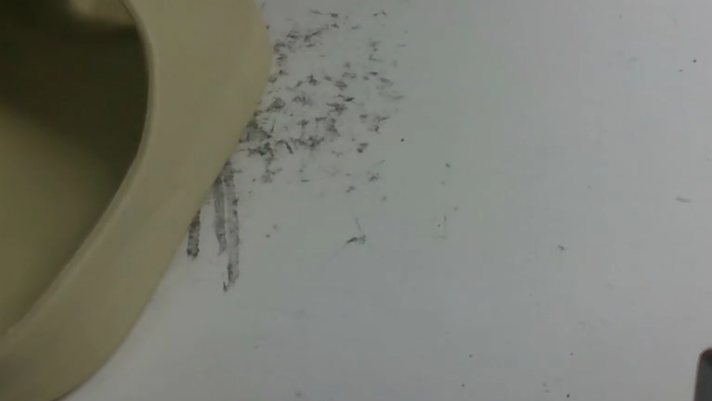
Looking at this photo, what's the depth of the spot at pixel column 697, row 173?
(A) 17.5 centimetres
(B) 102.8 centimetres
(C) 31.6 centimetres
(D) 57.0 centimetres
(C) 31.6 centimetres
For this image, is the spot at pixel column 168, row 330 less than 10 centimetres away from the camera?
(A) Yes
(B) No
(B) No
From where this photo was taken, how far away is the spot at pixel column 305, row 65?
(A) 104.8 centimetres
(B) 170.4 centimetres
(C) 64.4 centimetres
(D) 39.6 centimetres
(D) 39.6 centimetres
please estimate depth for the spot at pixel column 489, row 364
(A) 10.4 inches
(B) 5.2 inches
(A) 10.4 inches
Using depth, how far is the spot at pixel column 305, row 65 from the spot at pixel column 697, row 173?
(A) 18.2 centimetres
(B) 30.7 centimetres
(A) 18.2 centimetres
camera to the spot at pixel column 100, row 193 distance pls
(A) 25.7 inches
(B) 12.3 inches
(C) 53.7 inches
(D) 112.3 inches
(B) 12.3 inches
